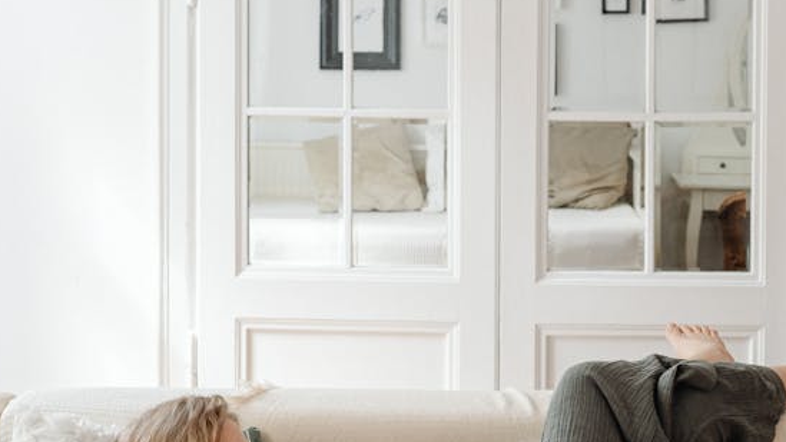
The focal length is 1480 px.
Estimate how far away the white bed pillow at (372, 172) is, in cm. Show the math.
Edges: (307, 168), (417, 169)
Actual size ≈ 26.6 cm
Apparent size = sqrt((417 - 307)^2 + (169 - 168)^2) = 110 px
Distance from the camera = focal length * actual size / apparent size = 1480 * 26.6 / 110 = 357.9 cm
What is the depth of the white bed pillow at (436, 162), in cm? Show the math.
Edges: (436, 121), (435, 212)
Actual size ≈ 21.9 cm
Apparent size = sqrt((436 - 435)^2 + (212 - 121)^2) = 91 px
Distance from the camera = focal length * actual size / apparent size = 1480 * 21.9 / 91 = 356.2 cm
